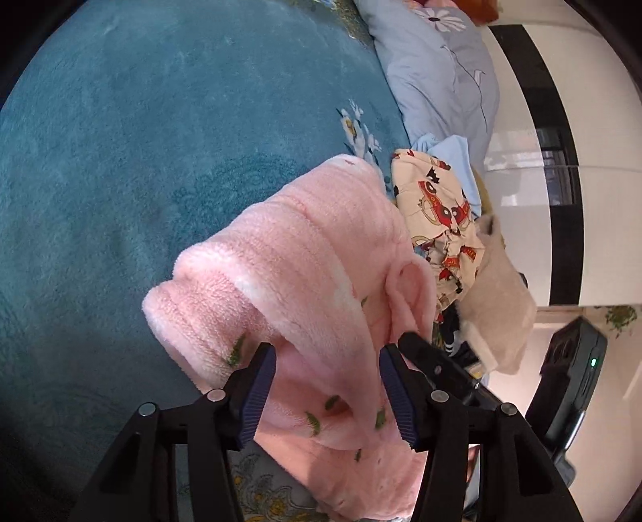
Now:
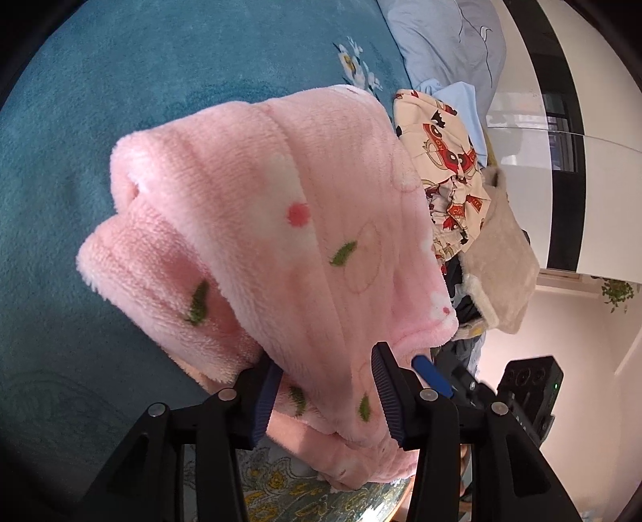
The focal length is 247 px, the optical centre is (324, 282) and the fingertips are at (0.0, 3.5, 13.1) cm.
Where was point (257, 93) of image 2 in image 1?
[270, 166]
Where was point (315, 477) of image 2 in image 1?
[314, 508]
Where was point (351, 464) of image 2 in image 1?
[350, 496]
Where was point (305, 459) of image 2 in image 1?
[307, 487]
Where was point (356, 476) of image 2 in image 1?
[354, 508]
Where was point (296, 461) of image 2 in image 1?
[297, 489]
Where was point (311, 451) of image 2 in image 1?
[313, 478]
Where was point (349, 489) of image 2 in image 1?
[346, 519]
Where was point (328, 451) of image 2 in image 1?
[329, 480]
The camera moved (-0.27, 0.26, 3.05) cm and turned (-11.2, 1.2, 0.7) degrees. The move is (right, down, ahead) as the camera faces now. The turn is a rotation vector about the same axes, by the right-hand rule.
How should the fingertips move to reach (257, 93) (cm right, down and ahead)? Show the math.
Match in image 1: (270, 166)
Lens distortion: too large to triangulate
Depth ≈ 12.5 cm
Right of the camera ≈ -4.5 cm
Down from the camera ≈ -12.6 cm
From the fingertips = (right, down, depth) − fingertips = (-4.5, -12.6, 12.5) − (0.0, 3.5, 13.1) = (-4.5, -16.1, -0.6) cm
Between the fingers? no
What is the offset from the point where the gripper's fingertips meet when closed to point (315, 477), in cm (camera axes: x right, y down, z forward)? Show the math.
Match in image 1: (314, 508)
Lens distortion: too large to triangulate
Depth ≈ 20.5 cm
Right of the camera ≈ -1.0 cm
Down from the camera ≈ 20.9 cm
From the fingertips = (right, down, depth) − fingertips = (-1.0, 20.9, 20.5) − (0.0, 3.5, 13.1) = (-1.0, 17.4, 7.4) cm
Between the fingers? no
